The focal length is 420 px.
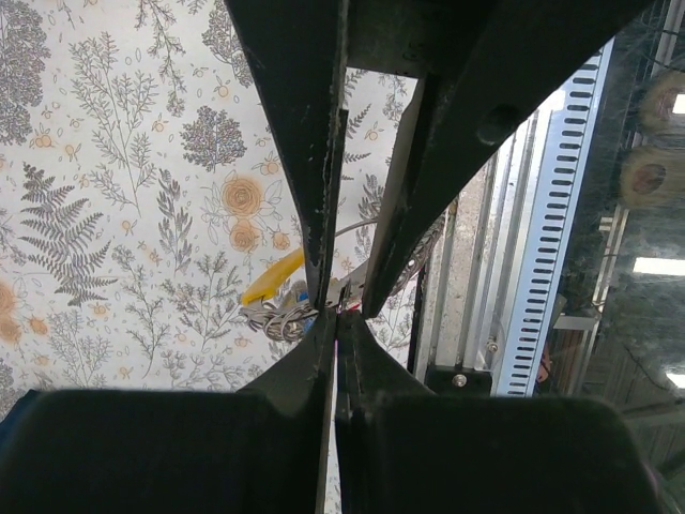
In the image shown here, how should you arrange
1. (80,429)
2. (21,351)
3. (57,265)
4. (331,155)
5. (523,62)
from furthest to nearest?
(21,351) → (57,265) → (331,155) → (523,62) → (80,429)

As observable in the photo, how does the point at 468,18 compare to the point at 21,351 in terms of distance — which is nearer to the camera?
the point at 468,18

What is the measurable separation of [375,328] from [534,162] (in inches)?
8.89

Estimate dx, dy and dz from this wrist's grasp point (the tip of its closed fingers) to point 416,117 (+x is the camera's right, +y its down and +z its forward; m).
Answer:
(0.020, -0.051, -0.056)

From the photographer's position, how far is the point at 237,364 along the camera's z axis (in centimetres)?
47.0

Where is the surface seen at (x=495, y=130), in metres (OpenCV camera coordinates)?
(0.030, -0.027, 0.083)

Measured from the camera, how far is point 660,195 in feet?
1.267

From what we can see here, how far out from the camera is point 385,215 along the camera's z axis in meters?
0.115

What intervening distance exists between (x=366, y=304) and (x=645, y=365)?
45.4cm

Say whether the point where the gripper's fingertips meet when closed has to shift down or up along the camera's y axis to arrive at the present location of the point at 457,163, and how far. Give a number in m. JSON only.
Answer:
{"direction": "up", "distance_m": 0.040}

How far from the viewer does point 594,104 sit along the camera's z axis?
14.37 inches

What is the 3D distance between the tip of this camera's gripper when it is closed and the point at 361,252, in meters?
0.273

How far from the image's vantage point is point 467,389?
44.9 centimetres

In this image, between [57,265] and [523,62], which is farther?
[57,265]

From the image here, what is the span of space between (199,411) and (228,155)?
15.64 inches

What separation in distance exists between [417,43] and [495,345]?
41.3cm

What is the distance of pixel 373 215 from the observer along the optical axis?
0.408 metres

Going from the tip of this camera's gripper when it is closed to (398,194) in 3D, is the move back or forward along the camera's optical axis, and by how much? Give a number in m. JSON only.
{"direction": "back", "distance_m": 0.046}

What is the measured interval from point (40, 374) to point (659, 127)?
2.315 feet

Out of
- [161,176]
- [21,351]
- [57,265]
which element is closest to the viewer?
[161,176]

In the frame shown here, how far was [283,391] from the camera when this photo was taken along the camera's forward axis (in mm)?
74

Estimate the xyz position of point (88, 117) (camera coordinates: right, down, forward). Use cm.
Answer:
(-24.7, -14.0, 39.6)

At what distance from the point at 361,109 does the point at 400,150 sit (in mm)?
293

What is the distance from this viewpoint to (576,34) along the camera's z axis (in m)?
0.063

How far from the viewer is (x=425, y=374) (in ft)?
1.492

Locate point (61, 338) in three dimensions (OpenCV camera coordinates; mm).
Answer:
(-327, 88, 474)

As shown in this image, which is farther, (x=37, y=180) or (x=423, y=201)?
(x=37, y=180)
